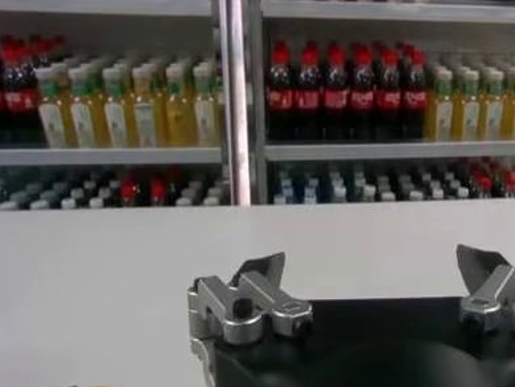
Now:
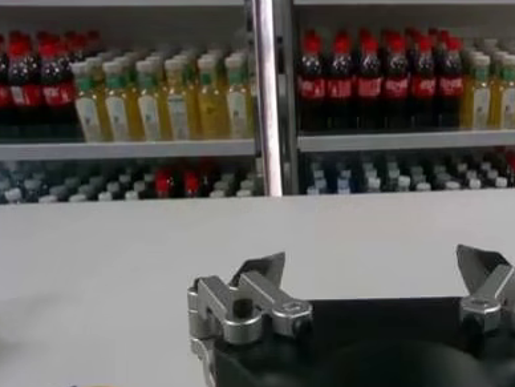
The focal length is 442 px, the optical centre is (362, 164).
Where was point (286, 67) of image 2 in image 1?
[254, 77]
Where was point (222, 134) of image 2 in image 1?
[190, 142]
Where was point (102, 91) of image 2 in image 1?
[67, 97]
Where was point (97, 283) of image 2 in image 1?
[54, 291]
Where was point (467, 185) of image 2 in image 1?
[431, 195]
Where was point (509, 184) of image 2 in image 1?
[470, 194]
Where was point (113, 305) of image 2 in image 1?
[68, 311]
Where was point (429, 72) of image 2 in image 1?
[394, 85]
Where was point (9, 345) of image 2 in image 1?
out of view
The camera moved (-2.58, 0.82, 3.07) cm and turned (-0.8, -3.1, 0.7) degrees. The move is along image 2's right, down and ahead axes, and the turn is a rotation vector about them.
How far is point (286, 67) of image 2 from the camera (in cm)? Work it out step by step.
Match in image 1: (254, 77)
Lens distortion: small
Without the rotation = (254, 77) rotated by (0.8, 3.1, -0.7) degrees = (278, 73)
Shift in x = 278 - 286 = -8 px, too small to triangulate
Depth ≈ 105.3 cm
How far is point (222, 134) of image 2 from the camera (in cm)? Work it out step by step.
Match in image 1: (190, 142)
Lens distortion: small
Without the rotation = (190, 142) rotated by (0.8, 3.1, -0.7) degrees = (217, 138)
Shift in x = 217 - 222 = -5 px, too small to triangulate
Depth ≈ 111.3 cm
